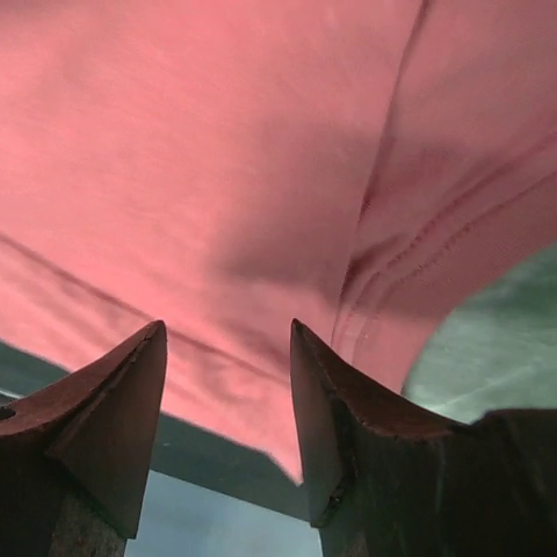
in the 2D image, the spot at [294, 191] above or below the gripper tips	Above.
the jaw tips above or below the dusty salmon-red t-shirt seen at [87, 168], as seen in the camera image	Below.
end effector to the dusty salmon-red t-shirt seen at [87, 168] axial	5.0 centimeters.
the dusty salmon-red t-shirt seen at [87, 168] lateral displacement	5.0 centimeters to the left.
